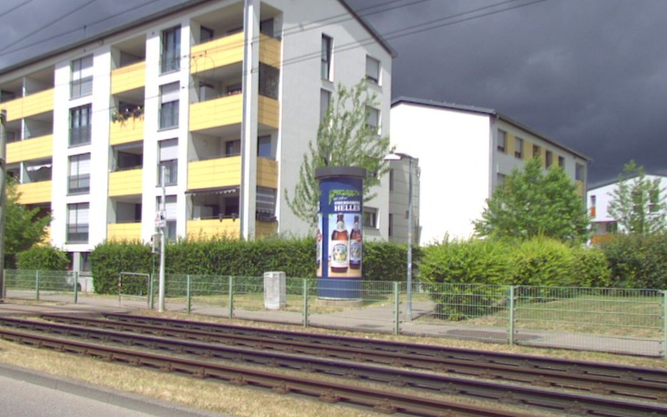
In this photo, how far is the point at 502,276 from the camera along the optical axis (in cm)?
1718

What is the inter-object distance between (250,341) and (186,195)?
767 inches

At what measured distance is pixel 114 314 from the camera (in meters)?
17.6

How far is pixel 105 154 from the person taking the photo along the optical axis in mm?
34709

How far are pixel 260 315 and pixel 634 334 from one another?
8.72m

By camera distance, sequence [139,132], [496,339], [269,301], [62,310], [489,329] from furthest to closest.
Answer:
[139,132] > [269,301] > [62,310] > [489,329] > [496,339]

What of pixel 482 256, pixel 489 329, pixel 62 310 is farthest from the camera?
pixel 62 310

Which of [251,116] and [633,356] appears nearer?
[633,356]

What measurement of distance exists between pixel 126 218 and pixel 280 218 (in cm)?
1072

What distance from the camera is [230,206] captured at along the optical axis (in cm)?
3208

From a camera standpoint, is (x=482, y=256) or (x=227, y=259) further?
(x=227, y=259)

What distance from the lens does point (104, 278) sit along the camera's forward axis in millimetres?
28938

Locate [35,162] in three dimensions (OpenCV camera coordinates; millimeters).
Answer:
(-19358, -2903, 40855)

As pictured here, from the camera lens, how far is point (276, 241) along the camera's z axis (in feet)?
88.9

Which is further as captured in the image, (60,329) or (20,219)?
(20,219)

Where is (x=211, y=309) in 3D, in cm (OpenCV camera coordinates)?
(-371, 297, 1945)

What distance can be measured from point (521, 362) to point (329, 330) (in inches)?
197

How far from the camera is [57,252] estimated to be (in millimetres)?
31880

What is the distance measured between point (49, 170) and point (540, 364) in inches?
1508

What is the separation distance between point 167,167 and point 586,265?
19891mm

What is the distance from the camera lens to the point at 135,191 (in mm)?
33115

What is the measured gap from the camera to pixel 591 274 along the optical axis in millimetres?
21072

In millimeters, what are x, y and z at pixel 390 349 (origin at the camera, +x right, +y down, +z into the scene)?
(1050, 2571, 12371)
